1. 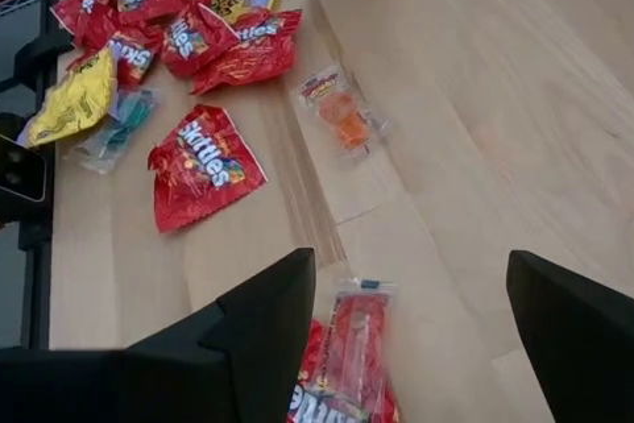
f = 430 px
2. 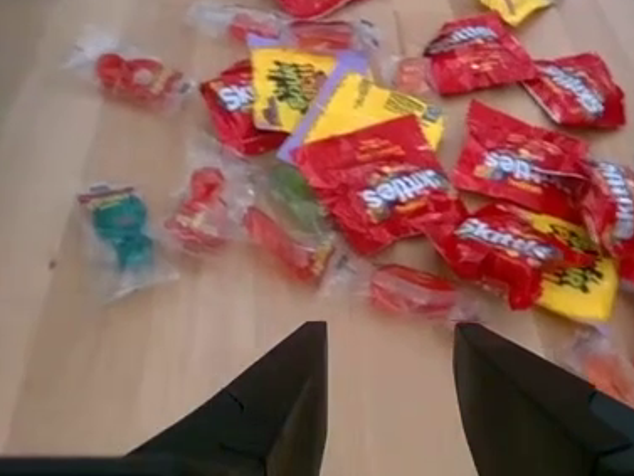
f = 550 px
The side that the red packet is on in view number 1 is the left.
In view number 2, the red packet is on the right.
